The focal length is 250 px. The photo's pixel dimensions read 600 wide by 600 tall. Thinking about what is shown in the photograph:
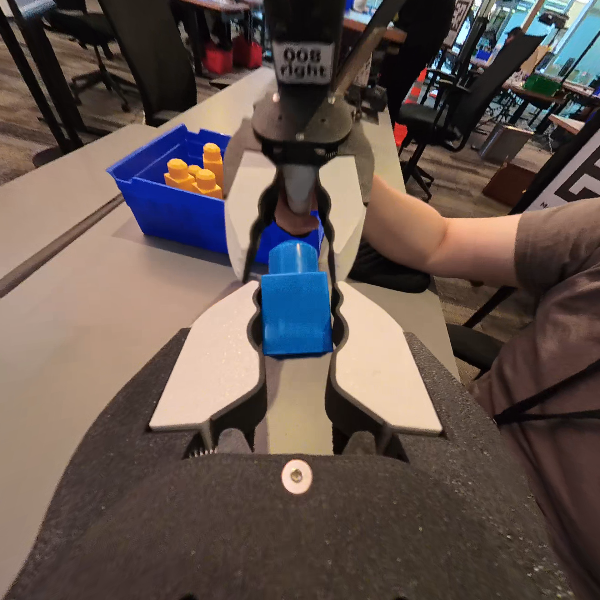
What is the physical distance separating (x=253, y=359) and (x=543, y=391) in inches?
14.71

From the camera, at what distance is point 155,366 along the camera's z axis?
0.077m

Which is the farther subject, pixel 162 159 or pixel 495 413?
pixel 162 159

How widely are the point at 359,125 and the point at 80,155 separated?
2.001ft

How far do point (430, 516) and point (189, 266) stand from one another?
0.396 m

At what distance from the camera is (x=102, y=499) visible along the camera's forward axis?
1.93 inches

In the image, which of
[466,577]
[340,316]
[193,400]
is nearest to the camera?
[466,577]

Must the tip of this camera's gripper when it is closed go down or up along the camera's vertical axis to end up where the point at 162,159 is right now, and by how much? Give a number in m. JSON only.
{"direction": "up", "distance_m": 0.224}

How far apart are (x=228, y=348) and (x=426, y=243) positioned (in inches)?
15.66

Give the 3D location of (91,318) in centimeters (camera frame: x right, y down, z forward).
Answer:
(-24.8, 2.2, 29.9)

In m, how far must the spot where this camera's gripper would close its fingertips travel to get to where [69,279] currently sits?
0.350

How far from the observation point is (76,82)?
2.377 metres

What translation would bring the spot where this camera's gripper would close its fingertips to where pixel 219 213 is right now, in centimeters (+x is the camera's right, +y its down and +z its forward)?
(-10.9, -11.0, 19.8)

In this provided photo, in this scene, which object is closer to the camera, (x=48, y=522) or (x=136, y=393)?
(x=48, y=522)

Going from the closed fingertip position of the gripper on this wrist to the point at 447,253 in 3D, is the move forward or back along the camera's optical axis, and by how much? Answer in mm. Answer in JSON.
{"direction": "forward", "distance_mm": 252}

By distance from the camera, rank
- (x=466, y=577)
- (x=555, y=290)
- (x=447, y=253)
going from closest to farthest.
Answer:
1. (x=466, y=577)
2. (x=555, y=290)
3. (x=447, y=253)

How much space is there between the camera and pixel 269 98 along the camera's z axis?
0.185 metres

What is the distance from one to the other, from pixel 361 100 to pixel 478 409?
5.678ft

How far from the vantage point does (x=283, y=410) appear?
0.275 m

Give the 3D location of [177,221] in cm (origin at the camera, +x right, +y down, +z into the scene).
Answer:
(-17.8, -11.5, 36.7)

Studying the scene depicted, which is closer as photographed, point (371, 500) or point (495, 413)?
point (371, 500)

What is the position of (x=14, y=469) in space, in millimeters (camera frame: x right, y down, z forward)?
(-233, 139, 206)

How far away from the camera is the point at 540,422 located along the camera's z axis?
29.3 centimetres

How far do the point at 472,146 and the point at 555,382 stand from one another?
464.4 centimetres

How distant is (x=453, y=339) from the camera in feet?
1.713

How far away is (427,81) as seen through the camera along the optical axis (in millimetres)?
3719

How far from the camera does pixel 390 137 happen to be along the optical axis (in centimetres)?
108.7
